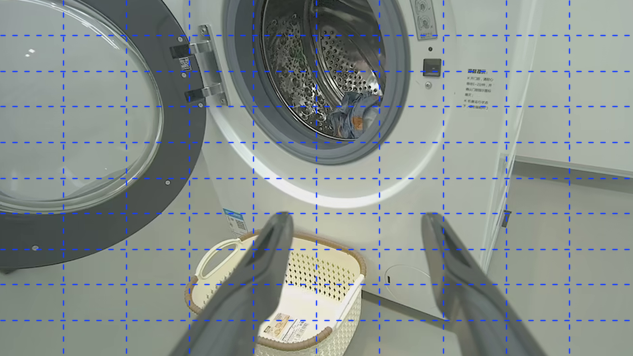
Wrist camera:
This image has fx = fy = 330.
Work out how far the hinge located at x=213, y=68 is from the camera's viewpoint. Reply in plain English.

It's roughly 61.1 cm from the lens.

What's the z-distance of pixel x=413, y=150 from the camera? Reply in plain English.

Around 47.7 cm.

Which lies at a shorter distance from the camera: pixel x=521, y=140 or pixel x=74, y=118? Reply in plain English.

pixel x=74, y=118

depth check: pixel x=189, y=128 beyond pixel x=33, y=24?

yes

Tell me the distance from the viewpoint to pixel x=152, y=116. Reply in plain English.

It's about 55.6 cm away.

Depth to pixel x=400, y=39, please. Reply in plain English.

Estimated at 42.6 cm.

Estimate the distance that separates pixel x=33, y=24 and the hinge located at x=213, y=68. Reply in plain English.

About 23.9 cm.

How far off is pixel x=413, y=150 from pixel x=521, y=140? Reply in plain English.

My estimate is 67.9 cm.

